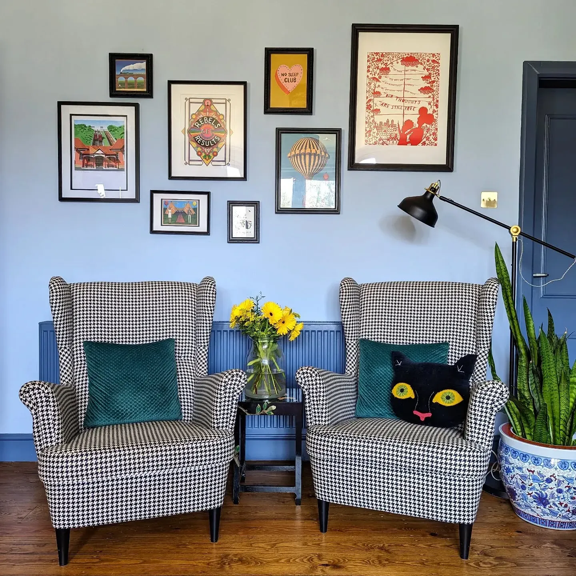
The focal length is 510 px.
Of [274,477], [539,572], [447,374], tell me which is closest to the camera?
[539,572]

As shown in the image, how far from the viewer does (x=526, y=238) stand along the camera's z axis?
2.76 meters

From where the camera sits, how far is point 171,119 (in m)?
2.69

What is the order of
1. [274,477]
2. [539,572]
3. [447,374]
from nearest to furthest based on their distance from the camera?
[539,572] → [447,374] → [274,477]

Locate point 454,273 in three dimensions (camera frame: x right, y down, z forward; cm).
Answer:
(91, -8, 277)

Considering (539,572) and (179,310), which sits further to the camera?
(179,310)

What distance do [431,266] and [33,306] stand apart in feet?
7.10

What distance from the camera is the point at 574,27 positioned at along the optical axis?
2668 mm

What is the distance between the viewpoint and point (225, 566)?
1.75 m

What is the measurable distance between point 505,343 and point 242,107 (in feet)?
6.23

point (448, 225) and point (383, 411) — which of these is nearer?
point (383, 411)

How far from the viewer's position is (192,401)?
224cm

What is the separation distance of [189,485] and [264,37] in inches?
86.8

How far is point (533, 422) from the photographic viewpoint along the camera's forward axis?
209cm

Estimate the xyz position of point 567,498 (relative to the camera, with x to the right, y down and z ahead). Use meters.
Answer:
(1.08, 0.81, 1.96)

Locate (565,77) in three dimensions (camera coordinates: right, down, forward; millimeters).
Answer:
(1460, -1110, 2684)

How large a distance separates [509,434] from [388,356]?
591 millimetres

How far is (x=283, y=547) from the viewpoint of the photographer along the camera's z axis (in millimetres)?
1869

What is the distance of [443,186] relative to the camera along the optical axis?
2.74m

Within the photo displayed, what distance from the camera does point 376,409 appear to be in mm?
2170

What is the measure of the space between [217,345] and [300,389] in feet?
1.73

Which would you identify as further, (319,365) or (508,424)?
(319,365)

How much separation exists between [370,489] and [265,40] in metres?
2.23
